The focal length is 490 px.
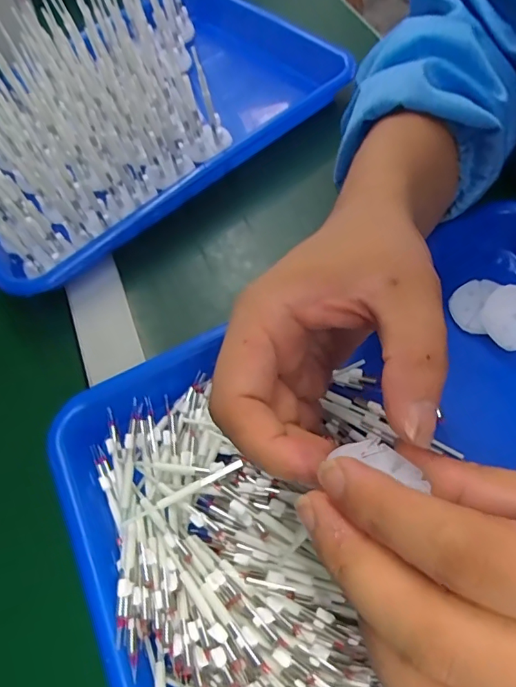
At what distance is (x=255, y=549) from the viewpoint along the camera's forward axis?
22.3cm

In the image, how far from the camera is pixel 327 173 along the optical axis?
395mm

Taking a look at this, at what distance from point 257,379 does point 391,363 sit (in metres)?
0.048

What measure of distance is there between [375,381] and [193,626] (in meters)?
0.163

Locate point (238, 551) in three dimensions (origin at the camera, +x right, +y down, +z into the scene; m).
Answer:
(-0.008, 0.102, 0.223)

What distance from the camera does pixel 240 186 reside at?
0.413 metres

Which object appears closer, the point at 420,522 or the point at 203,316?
the point at 420,522

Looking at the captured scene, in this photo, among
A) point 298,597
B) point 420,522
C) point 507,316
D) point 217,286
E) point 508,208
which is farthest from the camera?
point 217,286

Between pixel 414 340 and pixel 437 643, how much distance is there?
94mm

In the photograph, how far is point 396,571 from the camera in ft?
0.401

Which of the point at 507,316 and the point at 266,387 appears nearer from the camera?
the point at 266,387

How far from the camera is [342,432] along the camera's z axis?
0.269m

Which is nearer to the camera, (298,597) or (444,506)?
(444,506)

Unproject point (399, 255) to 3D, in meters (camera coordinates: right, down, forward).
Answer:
(0.055, -0.031, 0.188)

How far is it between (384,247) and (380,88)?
0.132m

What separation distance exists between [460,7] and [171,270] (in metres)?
0.245

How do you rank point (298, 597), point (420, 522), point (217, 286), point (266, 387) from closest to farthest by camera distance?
point (420, 522), point (266, 387), point (298, 597), point (217, 286)

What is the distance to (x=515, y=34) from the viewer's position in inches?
11.60

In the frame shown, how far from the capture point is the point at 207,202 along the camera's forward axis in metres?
0.412

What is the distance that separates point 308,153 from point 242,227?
0.287 ft

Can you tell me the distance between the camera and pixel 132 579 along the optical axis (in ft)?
0.748

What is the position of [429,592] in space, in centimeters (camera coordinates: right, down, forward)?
(4.5, 6.6, 11.6)

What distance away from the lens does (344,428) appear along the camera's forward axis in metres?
0.270
